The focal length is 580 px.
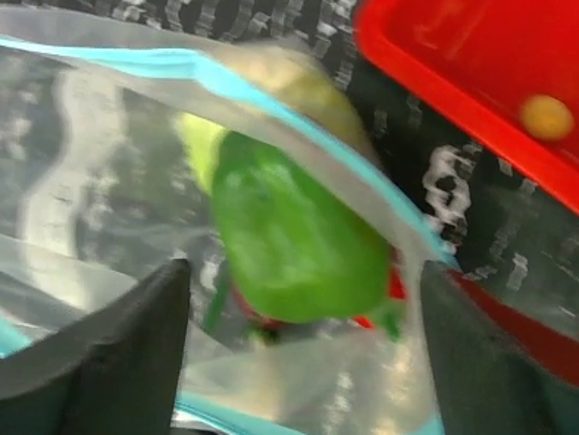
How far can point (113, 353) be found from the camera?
3.67 inches

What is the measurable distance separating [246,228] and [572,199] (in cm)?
13.4

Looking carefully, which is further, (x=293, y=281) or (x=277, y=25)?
(x=277, y=25)

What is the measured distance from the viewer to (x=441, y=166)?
337mm

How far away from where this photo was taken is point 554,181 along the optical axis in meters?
0.23

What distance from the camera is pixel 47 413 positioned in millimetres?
71

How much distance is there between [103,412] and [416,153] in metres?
0.28

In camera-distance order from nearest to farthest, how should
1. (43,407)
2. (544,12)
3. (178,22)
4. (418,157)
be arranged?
1. (43,407)
2. (544,12)
3. (418,157)
4. (178,22)

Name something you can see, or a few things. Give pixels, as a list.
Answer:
- red chilli (262, 315)

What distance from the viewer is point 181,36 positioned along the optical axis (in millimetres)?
450

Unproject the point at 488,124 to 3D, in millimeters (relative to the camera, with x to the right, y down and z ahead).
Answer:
(87, -41, 246)

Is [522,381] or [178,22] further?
[178,22]

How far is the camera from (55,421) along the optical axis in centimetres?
7.3

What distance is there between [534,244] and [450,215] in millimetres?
49

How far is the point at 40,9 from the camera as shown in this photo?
537 mm

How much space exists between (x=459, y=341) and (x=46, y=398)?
0.243 ft

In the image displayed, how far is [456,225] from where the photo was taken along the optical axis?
0.33 metres

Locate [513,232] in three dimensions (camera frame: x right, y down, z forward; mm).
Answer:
(124, 9, 314)
